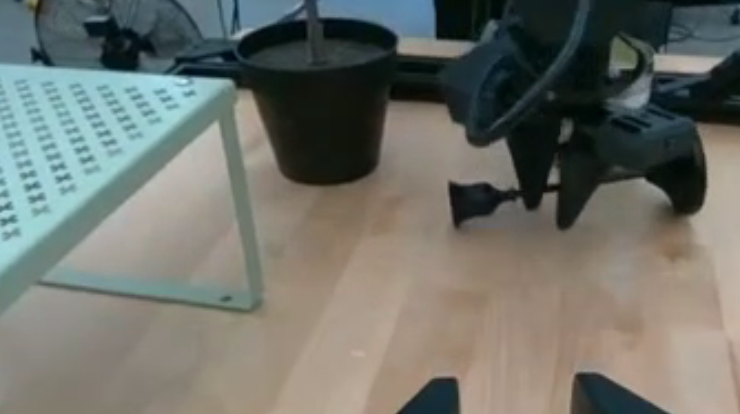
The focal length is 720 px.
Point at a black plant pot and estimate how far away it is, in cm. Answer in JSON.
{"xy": [320, 100], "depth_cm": 50.0}
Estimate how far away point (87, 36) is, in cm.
230.1
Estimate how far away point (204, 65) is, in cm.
71.7
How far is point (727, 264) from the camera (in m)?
0.466
